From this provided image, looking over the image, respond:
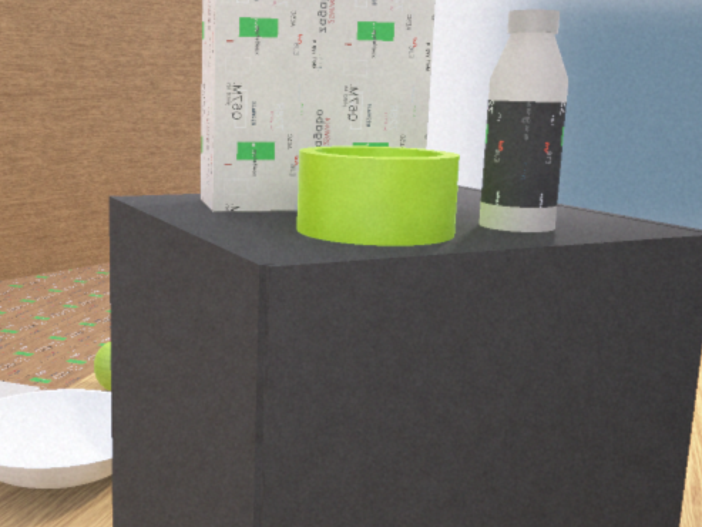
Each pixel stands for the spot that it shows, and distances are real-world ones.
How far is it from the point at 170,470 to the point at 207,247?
17.0 centimetres

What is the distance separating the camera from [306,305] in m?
0.446

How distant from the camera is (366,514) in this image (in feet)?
1.612

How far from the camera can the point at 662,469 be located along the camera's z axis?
608 millimetres

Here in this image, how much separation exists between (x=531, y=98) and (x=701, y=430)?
62.2 cm

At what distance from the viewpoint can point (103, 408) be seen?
906 mm

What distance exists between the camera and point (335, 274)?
0.451 metres

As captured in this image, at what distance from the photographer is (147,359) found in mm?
601

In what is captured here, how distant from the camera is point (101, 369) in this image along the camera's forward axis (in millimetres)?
1010

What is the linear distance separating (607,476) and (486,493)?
95 millimetres

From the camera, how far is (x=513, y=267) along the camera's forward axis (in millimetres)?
510

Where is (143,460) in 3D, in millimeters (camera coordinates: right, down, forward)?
(-148, 141, 625)

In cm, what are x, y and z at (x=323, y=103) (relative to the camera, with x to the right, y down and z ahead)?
(-1.9, -10.9, 60.9)

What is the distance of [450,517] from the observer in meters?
0.523

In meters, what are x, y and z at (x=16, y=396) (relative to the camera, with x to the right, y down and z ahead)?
(-0.343, 0.137, 0.887)
